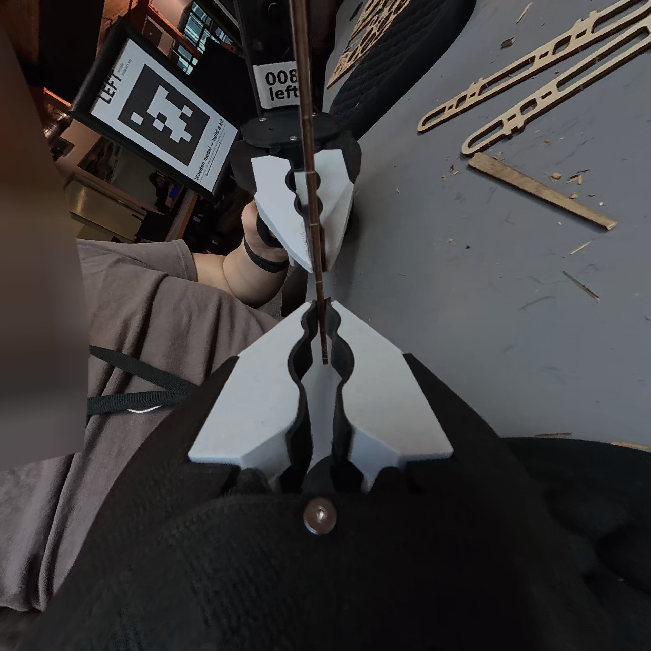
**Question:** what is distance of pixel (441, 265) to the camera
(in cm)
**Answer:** 16.4 centimetres

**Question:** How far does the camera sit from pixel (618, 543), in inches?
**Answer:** 2.7 inches

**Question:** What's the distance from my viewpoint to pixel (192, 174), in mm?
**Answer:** 700 millimetres

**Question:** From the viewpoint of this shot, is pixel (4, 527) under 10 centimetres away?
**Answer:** No

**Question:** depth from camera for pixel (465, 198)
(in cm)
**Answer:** 16.9 centimetres

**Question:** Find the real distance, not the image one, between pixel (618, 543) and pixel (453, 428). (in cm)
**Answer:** 5.0 centimetres

